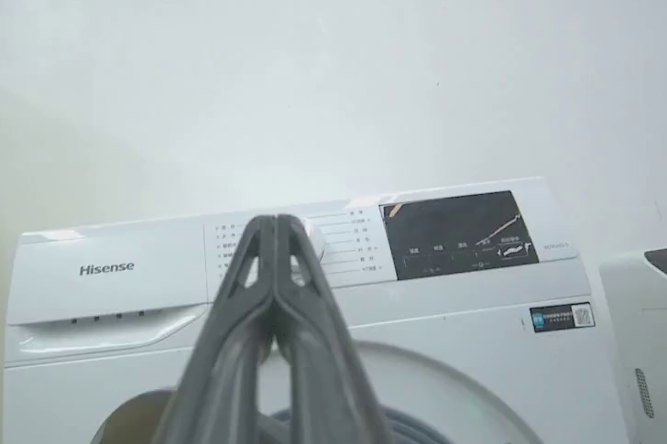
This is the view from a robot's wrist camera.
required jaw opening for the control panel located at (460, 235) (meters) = 0.084
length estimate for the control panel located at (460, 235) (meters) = 0.153
